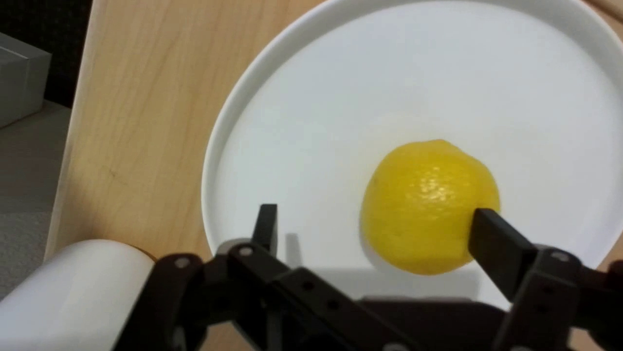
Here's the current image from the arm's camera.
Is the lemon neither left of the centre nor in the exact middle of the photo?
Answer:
yes
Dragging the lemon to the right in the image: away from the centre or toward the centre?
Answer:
away from the centre
